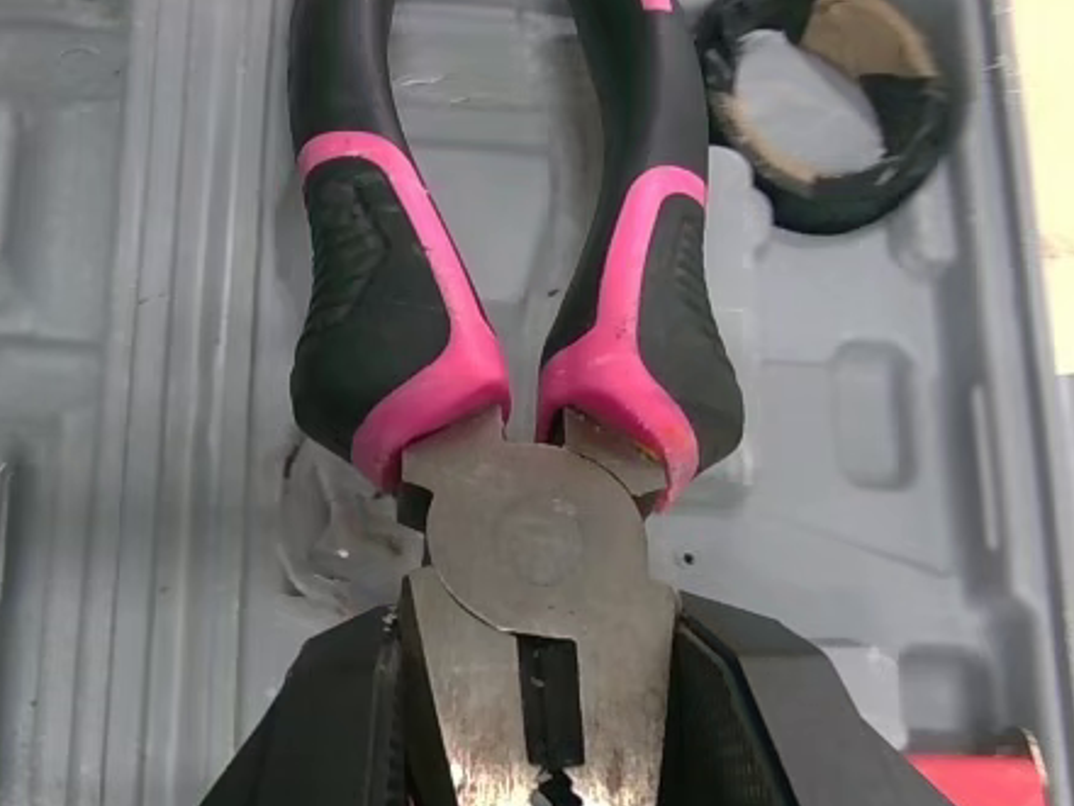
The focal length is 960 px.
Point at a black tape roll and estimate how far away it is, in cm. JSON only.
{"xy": [829, 15], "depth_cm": 15.8}
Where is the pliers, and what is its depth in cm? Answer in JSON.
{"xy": [537, 619], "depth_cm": 8.6}
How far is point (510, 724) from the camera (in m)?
0.08
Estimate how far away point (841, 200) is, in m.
0.16
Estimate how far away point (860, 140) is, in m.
0.16
